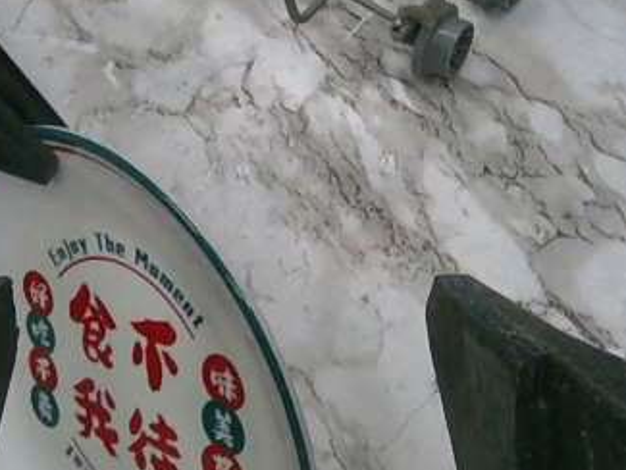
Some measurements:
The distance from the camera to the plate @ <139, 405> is 26.6 centimetres.
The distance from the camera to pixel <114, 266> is 25.1 centimetres.
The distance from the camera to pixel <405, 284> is 32.8 centimetres.
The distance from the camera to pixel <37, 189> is 25.4 centimetres.
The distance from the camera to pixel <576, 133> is 34.0 centimetres.
